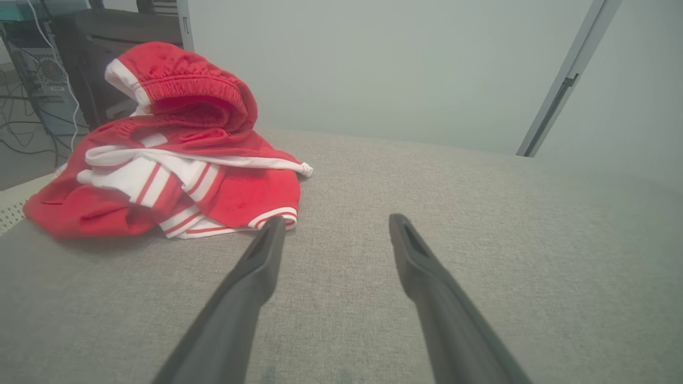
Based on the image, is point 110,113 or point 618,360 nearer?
point 618,360

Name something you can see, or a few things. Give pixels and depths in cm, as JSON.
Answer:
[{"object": "garment", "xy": [171, 160], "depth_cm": 22.3}]

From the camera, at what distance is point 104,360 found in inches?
6.12

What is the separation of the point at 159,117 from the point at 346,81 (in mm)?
515

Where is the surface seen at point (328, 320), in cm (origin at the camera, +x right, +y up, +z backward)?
(-0.7, -9.7, -18.9)

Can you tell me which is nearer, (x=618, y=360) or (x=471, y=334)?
(x=471, y=334)

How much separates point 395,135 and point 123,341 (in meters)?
0.696

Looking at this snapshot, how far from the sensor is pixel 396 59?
63.4 cm

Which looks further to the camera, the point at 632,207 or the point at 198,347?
the point at 632,207

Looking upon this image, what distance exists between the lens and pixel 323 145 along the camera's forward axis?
0.411 m

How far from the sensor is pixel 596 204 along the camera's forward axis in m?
0.354

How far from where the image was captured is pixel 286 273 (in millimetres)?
214

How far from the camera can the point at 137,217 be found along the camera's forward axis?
21.0 centimetres

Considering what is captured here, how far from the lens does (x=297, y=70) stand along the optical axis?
653 millimetres

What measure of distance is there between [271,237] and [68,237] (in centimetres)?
22.6

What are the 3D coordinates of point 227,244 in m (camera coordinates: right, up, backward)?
(-0.098, -0.051, -0.232)

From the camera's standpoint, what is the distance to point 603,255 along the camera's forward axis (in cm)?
26.8

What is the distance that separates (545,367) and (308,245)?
0.200 metres
